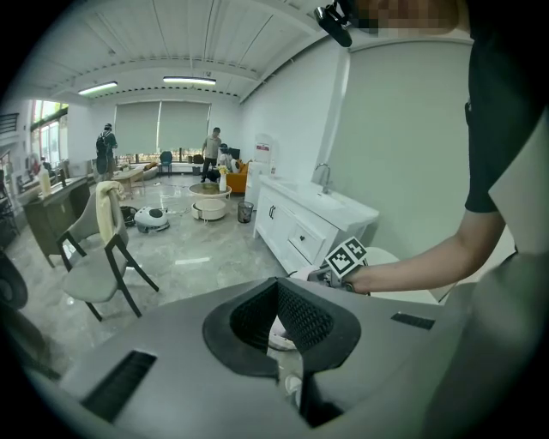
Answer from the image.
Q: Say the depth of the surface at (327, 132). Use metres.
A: 1.20
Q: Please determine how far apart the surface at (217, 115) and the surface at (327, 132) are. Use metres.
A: 4.36
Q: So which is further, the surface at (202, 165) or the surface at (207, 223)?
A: surface at (202, 165)
